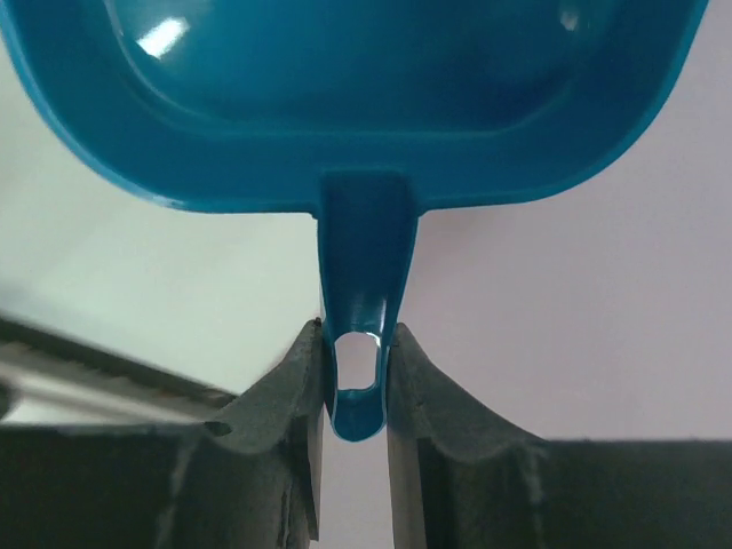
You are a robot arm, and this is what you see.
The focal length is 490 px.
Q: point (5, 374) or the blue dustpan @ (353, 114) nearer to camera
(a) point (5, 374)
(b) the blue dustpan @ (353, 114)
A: b
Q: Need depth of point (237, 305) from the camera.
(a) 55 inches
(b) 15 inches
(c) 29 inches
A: b
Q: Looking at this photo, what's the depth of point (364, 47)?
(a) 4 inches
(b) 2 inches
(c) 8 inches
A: a
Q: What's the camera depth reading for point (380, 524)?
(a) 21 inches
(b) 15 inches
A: b
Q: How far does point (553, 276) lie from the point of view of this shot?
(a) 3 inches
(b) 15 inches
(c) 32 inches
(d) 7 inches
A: b
